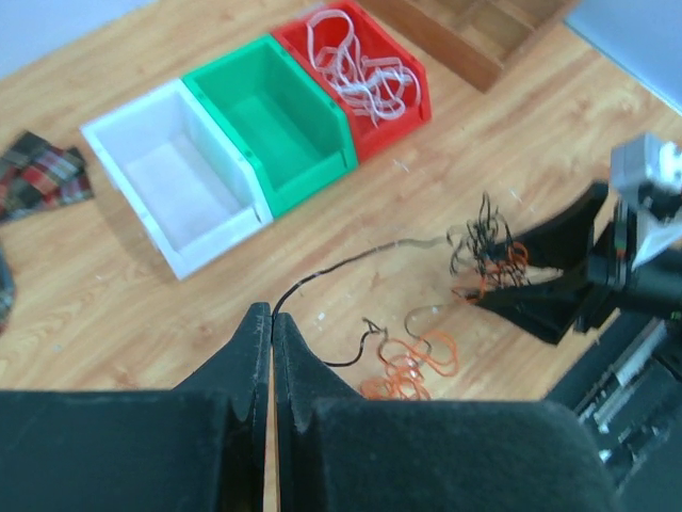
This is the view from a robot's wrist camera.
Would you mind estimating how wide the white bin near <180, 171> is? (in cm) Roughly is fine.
12 centimeters.

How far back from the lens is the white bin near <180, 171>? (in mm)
545 millimeters.

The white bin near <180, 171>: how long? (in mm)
186 millimeters.

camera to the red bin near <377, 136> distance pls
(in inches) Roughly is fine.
21 inches.

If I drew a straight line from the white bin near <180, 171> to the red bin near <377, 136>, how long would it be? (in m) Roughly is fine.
0.23 meters.

